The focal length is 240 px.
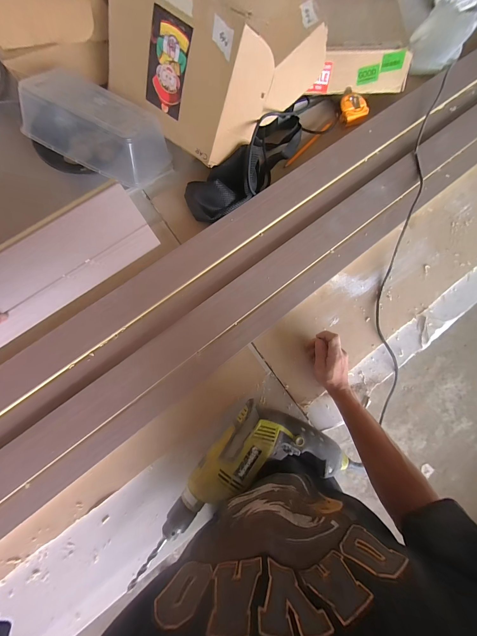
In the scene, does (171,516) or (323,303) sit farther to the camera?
(323,303)

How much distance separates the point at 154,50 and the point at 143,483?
783mm

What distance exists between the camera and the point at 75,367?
1.447ft

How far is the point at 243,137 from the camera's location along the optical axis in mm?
470

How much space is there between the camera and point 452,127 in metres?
0.591

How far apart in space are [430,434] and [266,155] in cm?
174.6

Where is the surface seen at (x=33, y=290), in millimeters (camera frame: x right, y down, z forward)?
(-334, -44, 390)

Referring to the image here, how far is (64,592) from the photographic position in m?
0.423

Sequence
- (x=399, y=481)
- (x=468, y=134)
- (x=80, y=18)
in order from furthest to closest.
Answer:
(x=468, y=134) > (x=80, y=18) > (x=399, y=481)

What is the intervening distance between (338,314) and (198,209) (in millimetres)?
374

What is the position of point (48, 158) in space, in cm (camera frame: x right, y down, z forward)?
(-38.0, -31.9, 47.8)

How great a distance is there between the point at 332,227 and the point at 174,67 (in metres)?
0.410

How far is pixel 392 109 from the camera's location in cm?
57.5

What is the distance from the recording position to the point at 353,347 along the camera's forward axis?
52.4 cm

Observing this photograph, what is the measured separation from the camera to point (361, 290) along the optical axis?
0.538 metres

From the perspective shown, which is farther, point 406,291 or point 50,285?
point 406,291

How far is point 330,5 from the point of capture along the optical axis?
552 millimetres

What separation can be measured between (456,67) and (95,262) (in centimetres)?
104.5

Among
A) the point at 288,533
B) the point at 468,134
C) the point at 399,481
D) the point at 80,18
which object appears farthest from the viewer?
the point at 468,134

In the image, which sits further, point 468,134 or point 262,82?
point 468,134

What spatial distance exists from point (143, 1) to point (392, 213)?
0.591m

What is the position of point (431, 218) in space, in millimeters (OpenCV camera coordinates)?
(469, -241, 582)

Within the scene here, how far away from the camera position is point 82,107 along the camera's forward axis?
0.437 m
